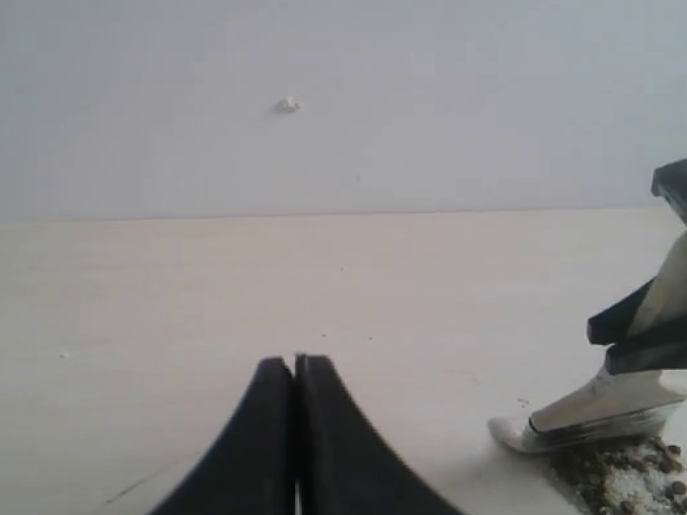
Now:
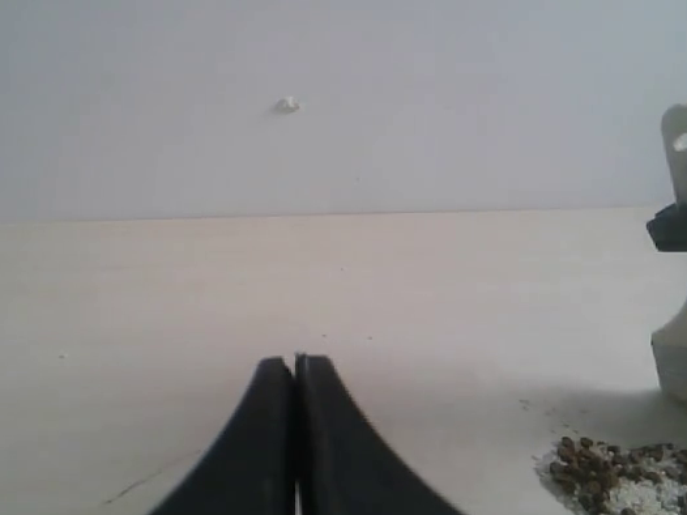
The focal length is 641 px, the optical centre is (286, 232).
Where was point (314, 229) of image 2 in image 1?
[312, 229]
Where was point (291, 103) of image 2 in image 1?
[291, 104]
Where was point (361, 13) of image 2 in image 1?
[357, 13]
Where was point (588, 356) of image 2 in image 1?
[587, 352]
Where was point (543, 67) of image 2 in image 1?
[540, 65]
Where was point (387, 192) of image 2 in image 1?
[385, 192]
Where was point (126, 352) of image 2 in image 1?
[125, 353]
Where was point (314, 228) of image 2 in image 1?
[312, 228]
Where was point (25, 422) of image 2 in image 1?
[26, 424]
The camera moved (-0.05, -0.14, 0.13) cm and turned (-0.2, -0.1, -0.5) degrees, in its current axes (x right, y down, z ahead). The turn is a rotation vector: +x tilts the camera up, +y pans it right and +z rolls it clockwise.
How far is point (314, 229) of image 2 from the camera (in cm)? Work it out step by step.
Same point in image 1: (312, 229)
Lens distortion: small
Without the rotation = (312, 229) rotated by (0.2, 0.1, 0.5) degrees = (313, 227)
Parallax in y = 227 − 229 = -2 px, too small to triangulate
Estimated depth ≈ 69.4 cm
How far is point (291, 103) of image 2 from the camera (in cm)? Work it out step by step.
Same point in image 1: (291, 104)
Lens distortion: small
Without the rotation = (291, 104) rotated by (0.2, 0.1, 0.5) degrees = (293, 102)
Parallax in x = 293 − 291 = 2 px, too small to triangulate
Estimated depth ≈ 65.3 cm
